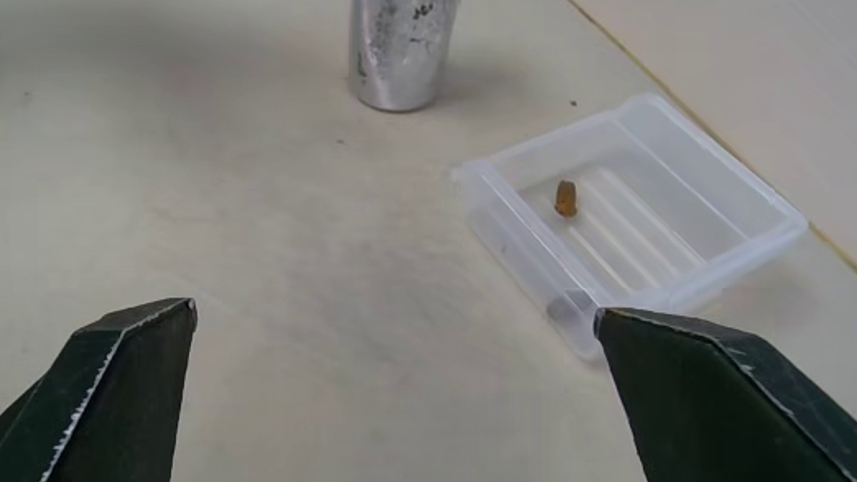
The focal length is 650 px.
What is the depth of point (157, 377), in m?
0.09
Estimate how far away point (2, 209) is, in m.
0.30
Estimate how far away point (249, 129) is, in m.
0.34
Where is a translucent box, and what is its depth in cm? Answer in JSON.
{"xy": [673, 221], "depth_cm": 30.5}
